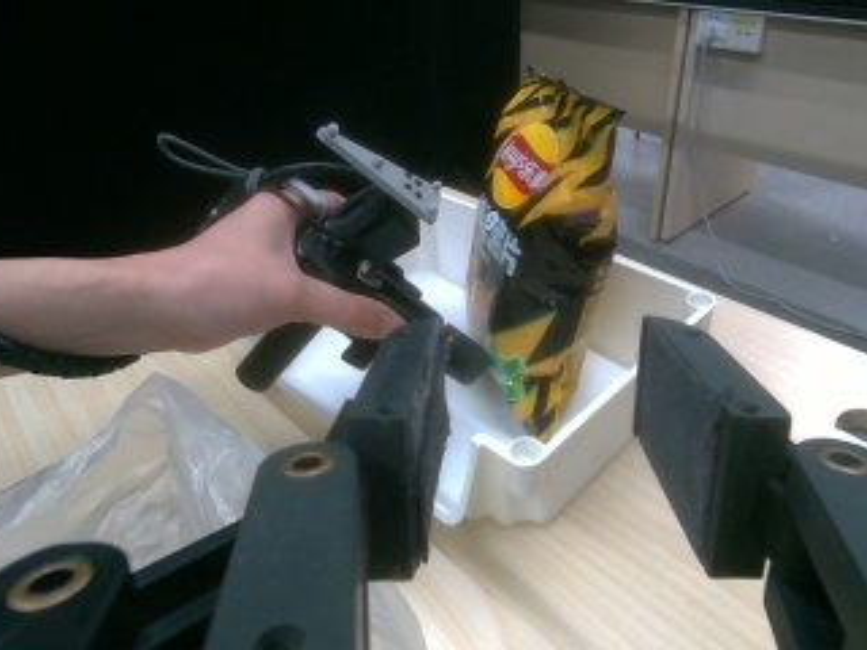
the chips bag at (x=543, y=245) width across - 8.6 centimetres
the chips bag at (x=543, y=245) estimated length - 19.2 centimetres
